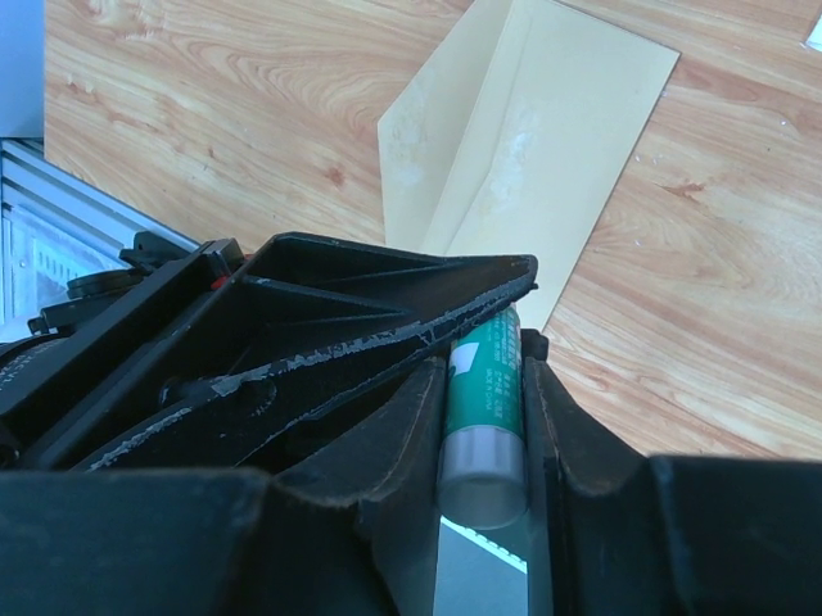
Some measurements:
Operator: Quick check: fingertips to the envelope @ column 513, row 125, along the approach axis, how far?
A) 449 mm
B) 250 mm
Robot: B) 250 mm
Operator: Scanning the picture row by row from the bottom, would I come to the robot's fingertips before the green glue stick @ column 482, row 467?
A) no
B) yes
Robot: A) no
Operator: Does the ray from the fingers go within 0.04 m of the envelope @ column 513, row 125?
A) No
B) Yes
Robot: A) No
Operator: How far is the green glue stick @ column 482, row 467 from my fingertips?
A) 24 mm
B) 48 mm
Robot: B) 48 mm
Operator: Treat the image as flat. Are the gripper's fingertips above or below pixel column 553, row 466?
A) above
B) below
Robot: A) above
